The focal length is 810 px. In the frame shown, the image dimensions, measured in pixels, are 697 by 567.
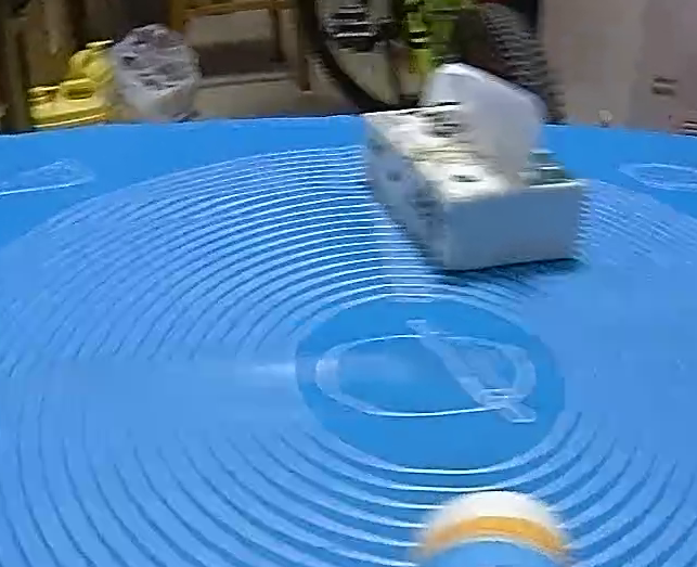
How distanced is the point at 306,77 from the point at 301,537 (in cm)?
205.6

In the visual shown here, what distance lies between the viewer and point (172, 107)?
1.847 meters

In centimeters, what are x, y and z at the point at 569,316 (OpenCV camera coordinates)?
(12.0, 1.5, 42.7)

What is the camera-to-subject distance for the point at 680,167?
624 millimetres

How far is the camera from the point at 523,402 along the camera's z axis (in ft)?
1.190

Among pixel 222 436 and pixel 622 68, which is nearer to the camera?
pixel 222 436

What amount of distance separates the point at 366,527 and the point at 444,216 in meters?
0.197

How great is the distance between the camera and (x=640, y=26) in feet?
4.821

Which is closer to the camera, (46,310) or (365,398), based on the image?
(365,398)

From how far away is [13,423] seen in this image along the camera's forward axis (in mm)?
337

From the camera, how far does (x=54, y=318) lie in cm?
41.0

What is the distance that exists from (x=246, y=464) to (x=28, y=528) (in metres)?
0.092

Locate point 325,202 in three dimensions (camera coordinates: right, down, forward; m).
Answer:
(-0.014, -0.054, 0.533)

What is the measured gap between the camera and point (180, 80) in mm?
1856

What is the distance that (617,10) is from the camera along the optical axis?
156.5cm

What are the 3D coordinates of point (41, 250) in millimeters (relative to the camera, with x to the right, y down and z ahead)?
(-187, -24, 474)

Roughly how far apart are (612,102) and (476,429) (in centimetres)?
147.8

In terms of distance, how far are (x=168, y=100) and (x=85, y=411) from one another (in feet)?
5.188

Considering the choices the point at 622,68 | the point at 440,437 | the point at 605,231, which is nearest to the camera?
the point at 440,437

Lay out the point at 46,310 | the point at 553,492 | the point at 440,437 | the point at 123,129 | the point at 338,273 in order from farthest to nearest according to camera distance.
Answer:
the point at 123,129, the point at 338,273, the point at 46,310, the point at 440,437, the point at 553,492

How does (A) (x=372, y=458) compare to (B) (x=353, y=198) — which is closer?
(A) (x=372, y=458)

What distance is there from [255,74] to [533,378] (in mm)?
2100

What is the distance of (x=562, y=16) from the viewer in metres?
1.908
